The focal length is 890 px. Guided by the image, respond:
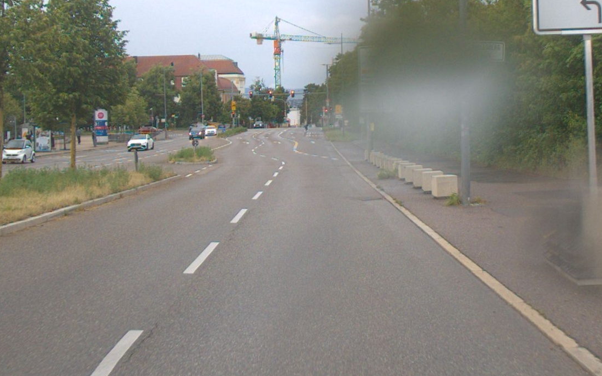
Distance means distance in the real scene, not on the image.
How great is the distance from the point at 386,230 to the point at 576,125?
12.6 m

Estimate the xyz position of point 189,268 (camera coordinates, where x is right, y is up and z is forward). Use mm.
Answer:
(-1311, -906, 10633)

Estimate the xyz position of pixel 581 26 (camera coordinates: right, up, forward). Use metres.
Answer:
(3.06, 1.67, 9.52)

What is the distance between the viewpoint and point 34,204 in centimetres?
1708

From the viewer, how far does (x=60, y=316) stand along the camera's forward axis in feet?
26.0

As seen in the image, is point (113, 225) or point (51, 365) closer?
point (51, 365)

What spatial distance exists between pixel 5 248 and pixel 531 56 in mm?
19559

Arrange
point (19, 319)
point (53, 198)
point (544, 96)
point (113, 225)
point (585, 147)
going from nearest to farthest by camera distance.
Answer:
point (19, 319)
point (113, 225)
point (53, 198)
point (585, 147)
point (544, 96)

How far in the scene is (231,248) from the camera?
12441 millimetres

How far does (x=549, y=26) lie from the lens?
9558 millimetres

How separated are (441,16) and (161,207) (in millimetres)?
33021

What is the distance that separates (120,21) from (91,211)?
41.8 feet

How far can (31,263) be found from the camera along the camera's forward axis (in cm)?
1093

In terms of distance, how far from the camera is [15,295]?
897 cm

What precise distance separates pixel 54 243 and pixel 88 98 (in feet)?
55.6

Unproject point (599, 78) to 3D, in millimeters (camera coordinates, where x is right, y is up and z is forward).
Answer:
(8059, 2812, 23652)

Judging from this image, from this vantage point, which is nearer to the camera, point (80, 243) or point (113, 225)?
point (80, 243)

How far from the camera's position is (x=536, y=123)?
93.6 ft

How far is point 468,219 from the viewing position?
52.1 ft

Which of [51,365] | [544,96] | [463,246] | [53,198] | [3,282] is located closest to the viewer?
[51,365]

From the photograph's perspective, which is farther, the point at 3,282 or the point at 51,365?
the point at 3,282

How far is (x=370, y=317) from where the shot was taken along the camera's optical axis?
7.81 m

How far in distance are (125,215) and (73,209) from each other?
40.9 inches
